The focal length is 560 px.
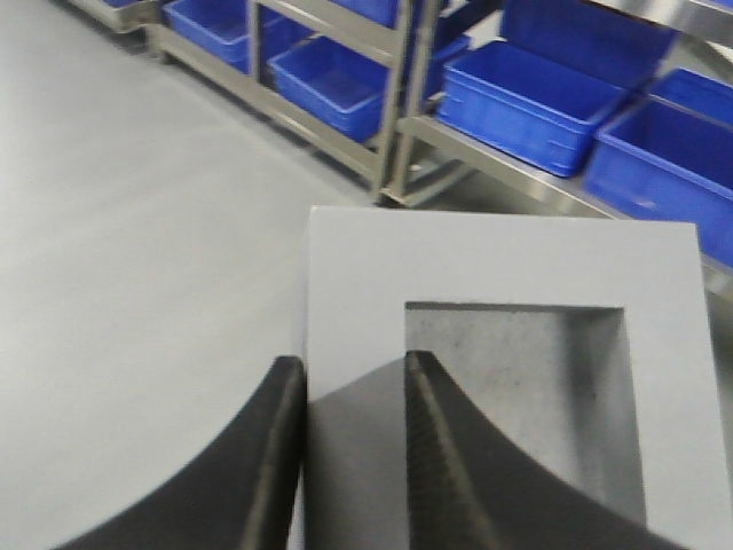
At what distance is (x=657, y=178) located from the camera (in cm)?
129.8

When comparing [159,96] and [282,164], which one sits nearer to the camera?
[282,164]

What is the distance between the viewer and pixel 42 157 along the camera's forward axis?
191.7cm

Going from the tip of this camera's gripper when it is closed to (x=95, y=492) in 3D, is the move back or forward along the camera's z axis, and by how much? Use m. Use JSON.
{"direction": "forward", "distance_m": 0.985}

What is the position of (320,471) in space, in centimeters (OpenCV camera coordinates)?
(-0.7, 4.5, 11.5)

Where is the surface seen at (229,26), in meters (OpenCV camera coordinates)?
(-0.537, -0.971, 2.472)

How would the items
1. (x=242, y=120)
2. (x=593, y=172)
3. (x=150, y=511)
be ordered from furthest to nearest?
(x=242, y=120)
(x=593, y=172)
(x=150, y=511)

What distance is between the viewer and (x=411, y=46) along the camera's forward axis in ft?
5.239

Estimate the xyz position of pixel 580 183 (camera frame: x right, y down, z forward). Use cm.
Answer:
(58.4, -17.1, 146.7)

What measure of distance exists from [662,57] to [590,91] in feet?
0.622

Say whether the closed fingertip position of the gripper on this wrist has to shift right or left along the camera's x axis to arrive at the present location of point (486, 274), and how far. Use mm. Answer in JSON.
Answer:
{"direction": "right", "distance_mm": 30}

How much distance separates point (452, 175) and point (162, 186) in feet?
3.360

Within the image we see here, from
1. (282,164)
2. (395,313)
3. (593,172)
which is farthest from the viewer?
(282,164)

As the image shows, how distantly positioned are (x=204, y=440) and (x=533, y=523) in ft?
4.108

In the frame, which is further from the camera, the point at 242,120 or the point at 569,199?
the point at 242,120

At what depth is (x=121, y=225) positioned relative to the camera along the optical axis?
170.3cm

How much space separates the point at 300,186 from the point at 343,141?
0.695ft

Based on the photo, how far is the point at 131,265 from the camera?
1.579 meters

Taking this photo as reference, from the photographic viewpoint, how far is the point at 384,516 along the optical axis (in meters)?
0.114

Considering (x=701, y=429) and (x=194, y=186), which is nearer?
(x=701, y=429)

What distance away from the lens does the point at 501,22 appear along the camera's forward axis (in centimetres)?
171.8

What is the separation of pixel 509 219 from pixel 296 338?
0.063 metres

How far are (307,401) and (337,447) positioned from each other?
0.46 inches

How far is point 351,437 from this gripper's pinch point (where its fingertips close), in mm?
9

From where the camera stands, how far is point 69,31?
8.719 feet

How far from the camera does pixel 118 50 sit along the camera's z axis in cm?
257.4

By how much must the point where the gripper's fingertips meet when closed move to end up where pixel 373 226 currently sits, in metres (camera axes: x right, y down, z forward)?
(0.004, -0.036, 0.007)
